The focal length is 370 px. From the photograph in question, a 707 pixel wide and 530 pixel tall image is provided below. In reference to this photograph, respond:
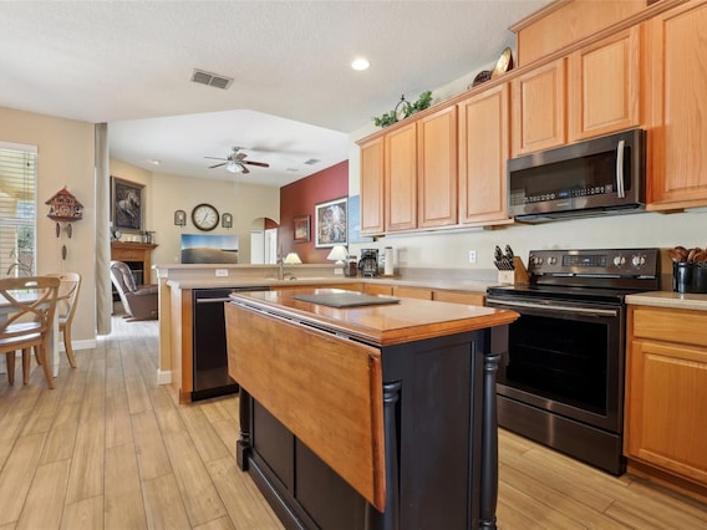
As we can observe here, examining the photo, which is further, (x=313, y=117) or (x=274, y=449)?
(x=313, y=117)

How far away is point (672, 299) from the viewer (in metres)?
1.72

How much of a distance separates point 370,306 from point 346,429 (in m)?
0.47

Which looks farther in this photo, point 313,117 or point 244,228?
point 244,228

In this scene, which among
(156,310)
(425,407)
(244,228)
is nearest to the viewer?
(425,407)

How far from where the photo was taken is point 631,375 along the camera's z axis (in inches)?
72.4

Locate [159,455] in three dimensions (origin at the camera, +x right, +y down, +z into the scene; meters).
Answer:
(-1.09, 1.07, 2.03)

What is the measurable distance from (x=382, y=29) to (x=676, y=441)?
2.88 m

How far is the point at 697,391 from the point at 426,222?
6.78 ft

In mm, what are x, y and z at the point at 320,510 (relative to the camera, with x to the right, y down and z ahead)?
(-120, 880, 1313)

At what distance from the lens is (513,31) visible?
2.60m

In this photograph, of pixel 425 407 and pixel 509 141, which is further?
pixel 509 141

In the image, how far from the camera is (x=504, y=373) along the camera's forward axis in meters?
2.36

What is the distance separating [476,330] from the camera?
3.96 ft

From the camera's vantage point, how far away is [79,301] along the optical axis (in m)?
4.36

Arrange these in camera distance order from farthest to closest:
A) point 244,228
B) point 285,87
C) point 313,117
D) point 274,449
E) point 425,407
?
1. point 244,228
2. point 313,117
3. point 285,87
4. point 274,449
5. point 425,407

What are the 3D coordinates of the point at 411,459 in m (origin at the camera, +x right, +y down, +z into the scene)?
(0.17, 0.57, 1.07)

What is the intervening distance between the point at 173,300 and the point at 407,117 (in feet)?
8.62

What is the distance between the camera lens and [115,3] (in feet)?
7.43

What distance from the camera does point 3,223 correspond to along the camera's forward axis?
157 inches

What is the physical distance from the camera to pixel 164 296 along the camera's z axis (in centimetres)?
312

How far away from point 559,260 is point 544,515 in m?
1.57

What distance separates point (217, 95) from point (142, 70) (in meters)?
0.67
